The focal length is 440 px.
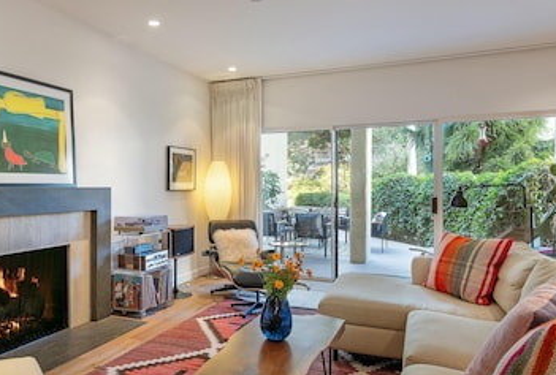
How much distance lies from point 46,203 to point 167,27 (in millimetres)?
2029

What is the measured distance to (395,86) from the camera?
5.78m

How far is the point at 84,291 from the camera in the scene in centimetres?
392

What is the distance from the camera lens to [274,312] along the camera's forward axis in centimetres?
247

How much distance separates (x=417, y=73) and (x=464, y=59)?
511 mm

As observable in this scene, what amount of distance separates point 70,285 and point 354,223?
379 cm

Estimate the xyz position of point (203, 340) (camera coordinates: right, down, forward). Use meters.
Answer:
(-0.62, 1.26, 3.49)

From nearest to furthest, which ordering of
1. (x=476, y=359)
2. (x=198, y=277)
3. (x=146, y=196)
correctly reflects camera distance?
(x=476, y=359), (x=146, y=196), (x=198, y=277)

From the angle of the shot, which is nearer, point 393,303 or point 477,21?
point 393,303

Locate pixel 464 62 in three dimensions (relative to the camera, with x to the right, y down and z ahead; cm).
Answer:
(210, -142, 556)

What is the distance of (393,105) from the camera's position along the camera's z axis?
5778 mm

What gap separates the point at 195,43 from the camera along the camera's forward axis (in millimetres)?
4736

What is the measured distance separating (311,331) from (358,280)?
1230mm

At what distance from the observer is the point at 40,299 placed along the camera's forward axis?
11.7 feet

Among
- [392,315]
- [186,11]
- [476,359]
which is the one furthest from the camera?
[186,11]

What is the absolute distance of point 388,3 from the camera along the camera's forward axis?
3.95 metres

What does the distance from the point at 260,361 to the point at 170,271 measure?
2.72 metres

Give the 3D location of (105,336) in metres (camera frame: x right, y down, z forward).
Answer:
(-1.48, 1.27, 3.53)

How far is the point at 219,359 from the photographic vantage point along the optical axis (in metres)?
2.15

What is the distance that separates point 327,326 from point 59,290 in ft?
8.17

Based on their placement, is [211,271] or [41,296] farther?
[211,271]

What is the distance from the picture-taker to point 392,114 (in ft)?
18.9

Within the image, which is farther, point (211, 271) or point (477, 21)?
point (211, 271)
